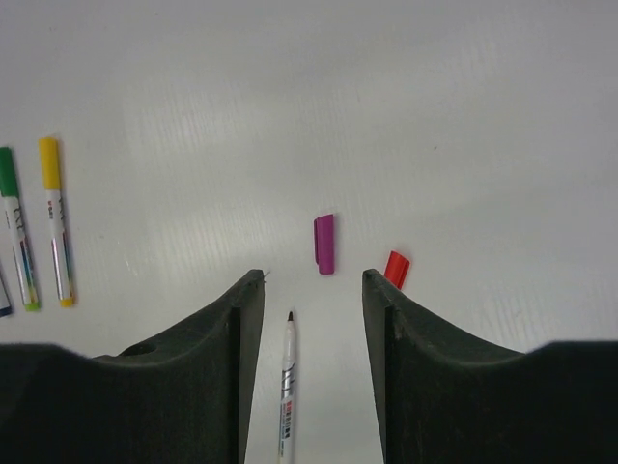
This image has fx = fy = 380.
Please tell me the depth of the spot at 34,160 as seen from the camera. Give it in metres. approximately 0.32 m
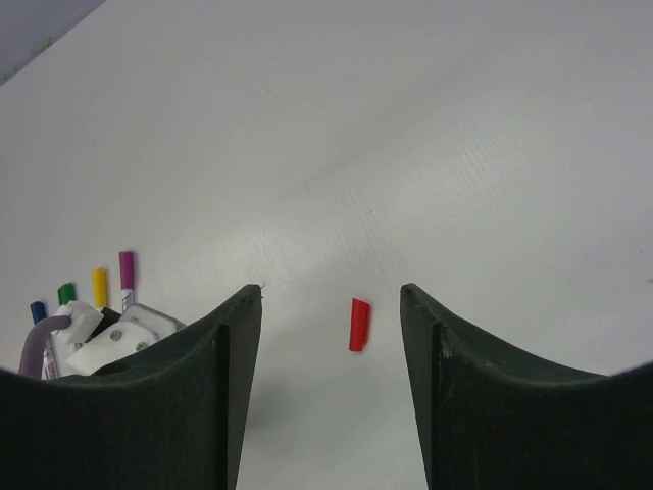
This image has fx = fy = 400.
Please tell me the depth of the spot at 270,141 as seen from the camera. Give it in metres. approximately 0.38 m
